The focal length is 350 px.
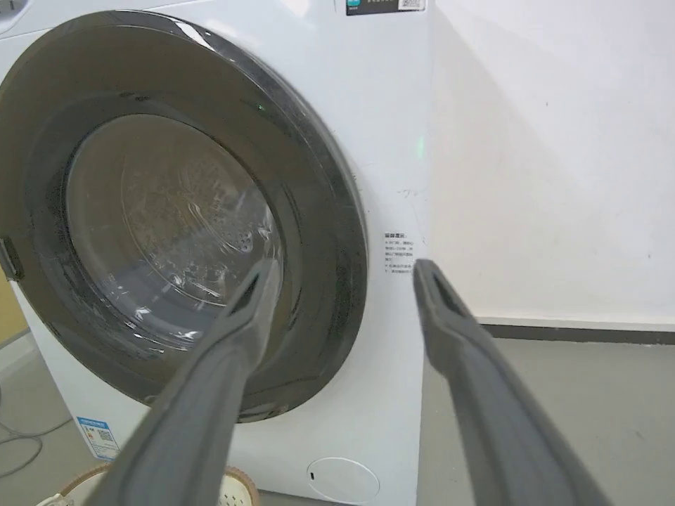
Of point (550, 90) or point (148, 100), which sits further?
point (550, 90)

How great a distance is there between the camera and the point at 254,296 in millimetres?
93

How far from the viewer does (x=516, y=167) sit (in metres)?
0.772

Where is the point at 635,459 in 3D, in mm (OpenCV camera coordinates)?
(543, 379, 603)

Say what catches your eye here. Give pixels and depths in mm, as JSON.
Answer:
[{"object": "door", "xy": [326, 211], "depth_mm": 322}, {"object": "white wall", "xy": [594, 176], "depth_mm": 748}]

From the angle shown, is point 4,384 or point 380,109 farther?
point 4,384

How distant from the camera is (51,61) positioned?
0.321 metres

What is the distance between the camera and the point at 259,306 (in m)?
0.090

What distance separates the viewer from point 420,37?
285mm

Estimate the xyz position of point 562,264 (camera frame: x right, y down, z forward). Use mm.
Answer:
(552, 29, 841)

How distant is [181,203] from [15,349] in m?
1.020

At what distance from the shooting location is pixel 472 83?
721mm

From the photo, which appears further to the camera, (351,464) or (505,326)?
(505,326)

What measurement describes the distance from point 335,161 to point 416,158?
7.9cm

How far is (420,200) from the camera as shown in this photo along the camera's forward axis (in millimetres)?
337

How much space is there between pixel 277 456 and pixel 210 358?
1.806ft

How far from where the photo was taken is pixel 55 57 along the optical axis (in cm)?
31.9

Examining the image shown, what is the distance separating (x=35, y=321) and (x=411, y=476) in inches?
24.44
